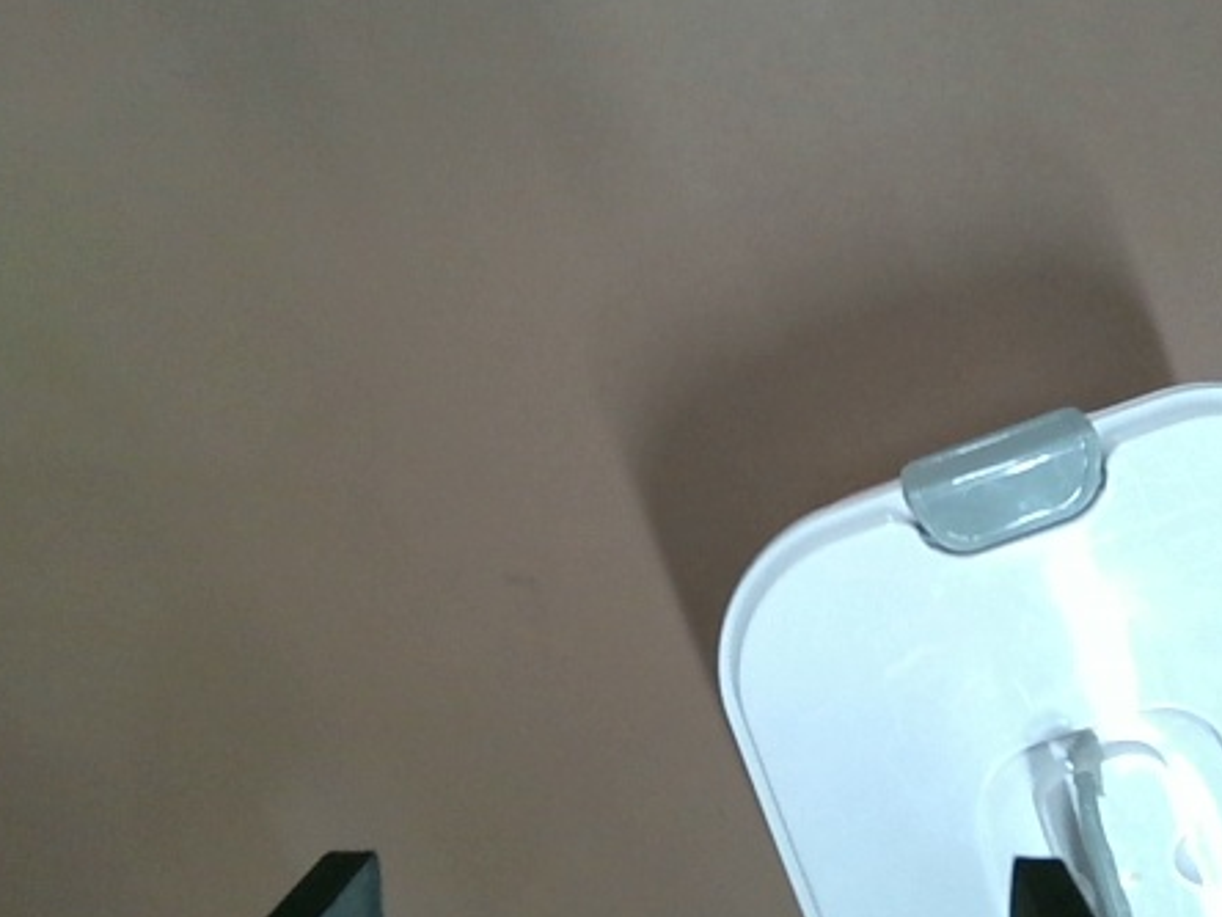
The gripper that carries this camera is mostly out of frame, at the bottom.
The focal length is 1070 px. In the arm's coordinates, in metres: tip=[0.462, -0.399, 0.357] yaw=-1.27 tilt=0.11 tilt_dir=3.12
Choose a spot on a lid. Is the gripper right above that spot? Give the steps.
Lid: pixel (1168, 689)
Going straight down, the gripper lands at: (755, 568)
Offset right in the image ≈ 0.145 m
Offset up in the image ≈ -0.045 m
Image right, in the arm's axes = (cos(yaw), sin(yaw)) = (cos(-1.27), sin(-1.27)) = (0.296, -0.955)
Image up, in the arm's axes = (-sin(yaw), cos(yaw)) = (0.955, 0.296)
Move = offset right × image right + offset up × image up = 0.145 × (0.296, -0.955) + (-0.045) × (0.955, 0.296) = (0.000, -0.152) m
New position = tip + move = (0.462, -0.399) + (0.000, -0.152) = (0.462, -0.551) m
Distance to move = √(0.000² + (-0.152)²) = 0.152 m
Lined up (within 0.02 m)? 0.152 ≥ 0.02, so no
